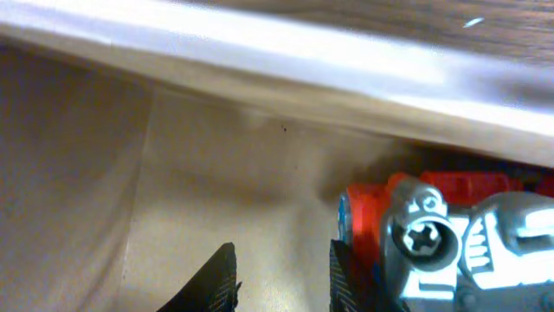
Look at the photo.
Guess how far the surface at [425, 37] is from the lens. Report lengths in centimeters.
That's 12 cm.
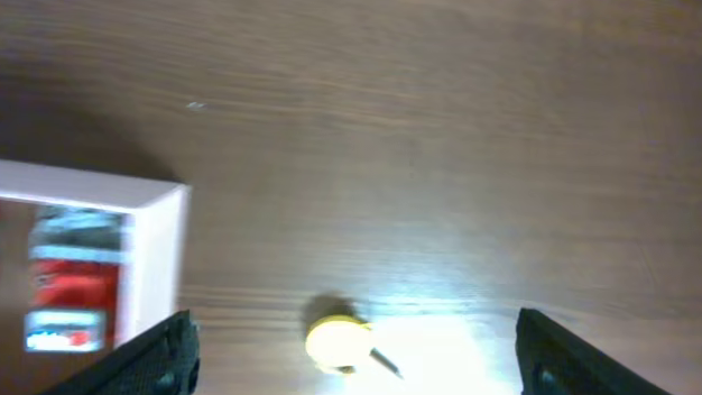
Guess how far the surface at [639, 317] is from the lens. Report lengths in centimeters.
That's 39 cm.
